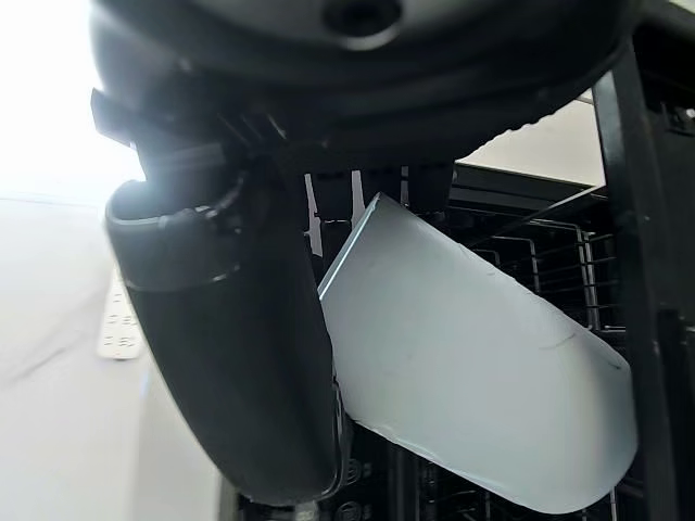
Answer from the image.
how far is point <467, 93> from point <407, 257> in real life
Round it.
2 in.

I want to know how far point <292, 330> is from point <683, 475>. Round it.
5 in.

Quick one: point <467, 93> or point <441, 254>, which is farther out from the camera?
Point <441, 254>.

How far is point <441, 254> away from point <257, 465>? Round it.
3 in.

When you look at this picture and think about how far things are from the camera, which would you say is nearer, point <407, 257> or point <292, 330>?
Point <292, 330>.

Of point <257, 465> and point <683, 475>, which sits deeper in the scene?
Point <683, 475>.

